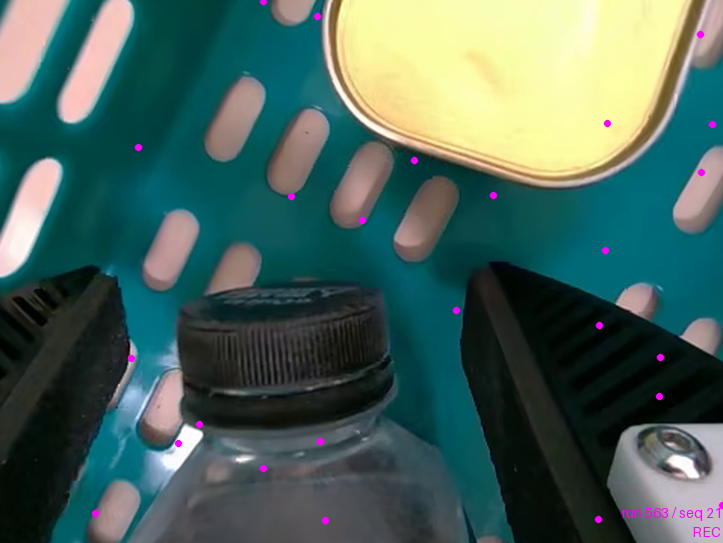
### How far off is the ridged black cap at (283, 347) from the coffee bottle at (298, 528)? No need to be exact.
Straight line: 0.03 m.

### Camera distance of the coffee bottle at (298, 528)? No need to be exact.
Somewhere near 0.10 m.

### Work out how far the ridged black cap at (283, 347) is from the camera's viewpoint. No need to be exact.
The camera is 0.09 m from the ridged black cap at (283, 347).

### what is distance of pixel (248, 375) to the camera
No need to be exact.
The depth is 0.09 m.

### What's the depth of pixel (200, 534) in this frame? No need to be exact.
Approximately 0.10 m.

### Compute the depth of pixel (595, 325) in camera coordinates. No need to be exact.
0.10 m.

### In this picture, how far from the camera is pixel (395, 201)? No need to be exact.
Approximately 0.15 m.

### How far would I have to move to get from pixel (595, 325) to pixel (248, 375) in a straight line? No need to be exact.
They're about 0.06 m apart.

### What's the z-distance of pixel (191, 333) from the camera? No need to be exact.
The depth is 0.10 m.

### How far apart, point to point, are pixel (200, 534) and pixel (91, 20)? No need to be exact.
~0.09 m

